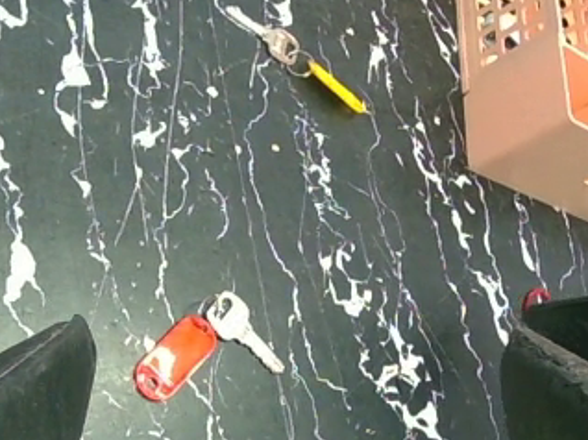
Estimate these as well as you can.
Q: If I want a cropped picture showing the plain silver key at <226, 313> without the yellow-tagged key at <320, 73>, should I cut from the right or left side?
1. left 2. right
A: 2
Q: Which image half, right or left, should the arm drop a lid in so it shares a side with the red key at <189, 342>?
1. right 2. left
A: 2
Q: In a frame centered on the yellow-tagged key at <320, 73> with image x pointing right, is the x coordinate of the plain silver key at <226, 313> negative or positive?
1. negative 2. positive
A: 1
